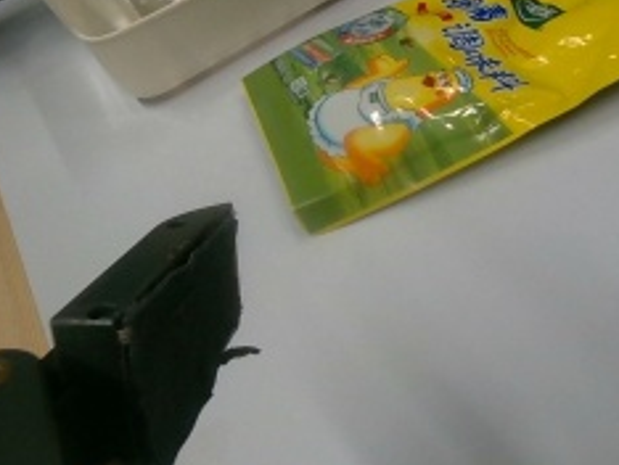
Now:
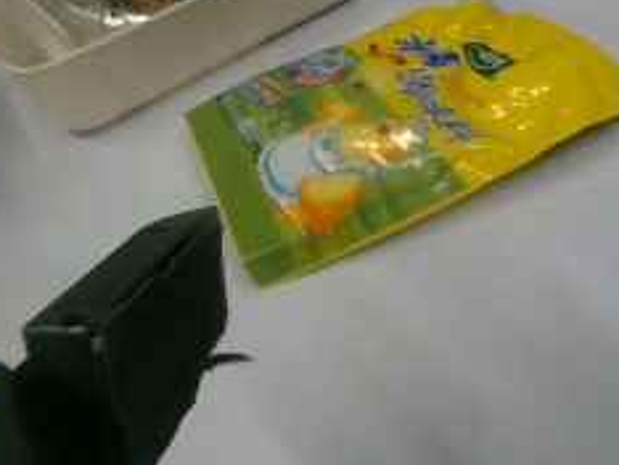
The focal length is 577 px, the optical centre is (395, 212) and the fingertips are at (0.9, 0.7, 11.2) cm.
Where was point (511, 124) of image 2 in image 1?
[557, 72]
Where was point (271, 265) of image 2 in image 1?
[320, 213]
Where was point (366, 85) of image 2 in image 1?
[413, 42]
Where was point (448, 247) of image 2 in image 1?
[493, 193]
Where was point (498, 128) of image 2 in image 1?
[544, 76]
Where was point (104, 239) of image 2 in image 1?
[167, 200]
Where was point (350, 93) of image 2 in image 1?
[397, 50]
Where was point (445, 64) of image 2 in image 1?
[492, 18]
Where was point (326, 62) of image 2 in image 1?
[375, 22]
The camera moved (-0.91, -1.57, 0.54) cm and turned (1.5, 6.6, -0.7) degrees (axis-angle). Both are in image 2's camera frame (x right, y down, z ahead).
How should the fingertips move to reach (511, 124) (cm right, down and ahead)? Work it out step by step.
Match in image 1: (557, 72)
Lens distortion: small
Corrected for the turn = (557, 72) rotated by (-1.5, -6.6, 0.7) degrees = (488, 93)
Disparity in y = 93 - 124 = -31 px
Pixels from centre = 93 - 212 = -119 px
Depth = (focal length * move down - pixels from centre * move ahead) / disparity = (577 * (-1.57) - (-119) * 0.54) / (-31) = (-905.89 - (-64.26)) / (-31) = -841.63 / (-31) = 27.1 cm
Right of the camera = (x - centre x) * depth / focal length = (511 - 395) * 27.1 / 577 = 5.4 cm
Down from the camera = (y - centre y) * depth / focal length = (124 - 212) * 27.1 / 577 = -4.1 cm
Offset = (right, down, depth) - fingertips = (5.4, -4.1, 27.1) - (0.9, 0.7, 11.2) = (4.5, -4.8, 15.9) cm
Between the fingers? no
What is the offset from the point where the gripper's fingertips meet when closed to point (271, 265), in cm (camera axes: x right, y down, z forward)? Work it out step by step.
Match in image 1: (320, 213)
Lens distortion: small
Corrected for the turn = (320, 213) rotated by (-1.5, -6.6, 0.7) degrees = (251, 227)
Disparity in y = 227 - 265 = -38 px
Pixels from centre = 227 - 212 = 15 px
Depth = (focal length * move down - pixels from centre * move ahead) / disparity = (577 * (-1.57) - 15 * 0.54) / (-38) = (-905.89 - 8.1) / (-38) = -913.99 / (-38) = 24.1 cm
Right of the camera = (x - centre x) * depth / focal length = (271 - 395) * 24.1 / 577 = -5.2 cm
Down from the camera = (y - centre y) * depth / focal length = (265 - 212) * 24.1 / 577 = 2.2 cm
Offset = (right, down, depth) - fingertips = (-5.2, 2.2, 24.1) - (0.9, 0.7, 11.2) = (-6.1, 1.5, 12.9) cm
Between the fingers? no
